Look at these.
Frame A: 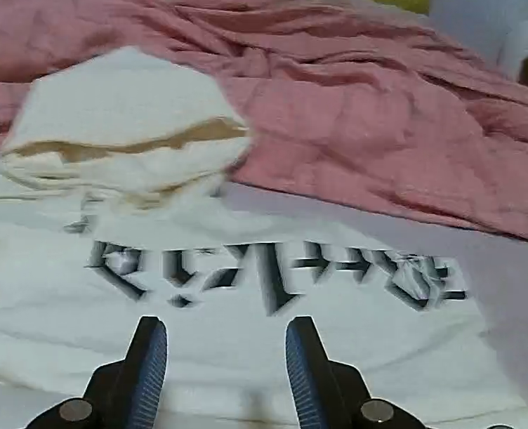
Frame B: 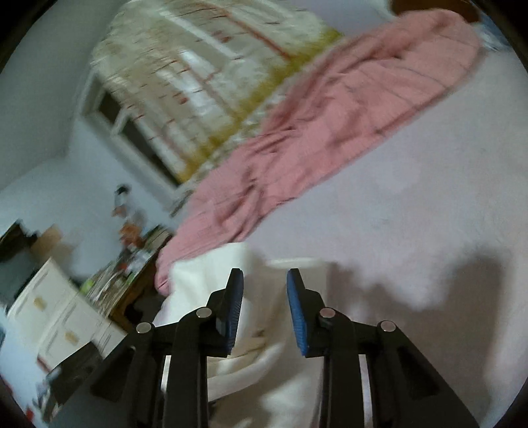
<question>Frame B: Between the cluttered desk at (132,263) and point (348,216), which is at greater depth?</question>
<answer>The cluttered desk at (132,263) sits farther back.</answer>
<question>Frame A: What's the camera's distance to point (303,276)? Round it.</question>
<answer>32 centimeters or so.</answer>
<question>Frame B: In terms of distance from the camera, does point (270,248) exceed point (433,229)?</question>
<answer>Yes</answer>
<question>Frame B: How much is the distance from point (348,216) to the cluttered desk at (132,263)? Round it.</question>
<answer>Estimated: 157 centimeters.</answer>
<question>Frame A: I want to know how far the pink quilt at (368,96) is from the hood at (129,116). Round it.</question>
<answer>Approximately 30 centimeters.</answer>
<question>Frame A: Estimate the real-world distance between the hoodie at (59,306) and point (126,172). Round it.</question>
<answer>~19 centimeters</answer>
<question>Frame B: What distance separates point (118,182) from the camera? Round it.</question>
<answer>Around 150 centimeters.</answer>
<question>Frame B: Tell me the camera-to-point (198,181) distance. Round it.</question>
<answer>It's about 123 centimeters away.</answer>
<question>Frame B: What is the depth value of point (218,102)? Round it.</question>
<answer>Roughly 103 centimeters.</answer>
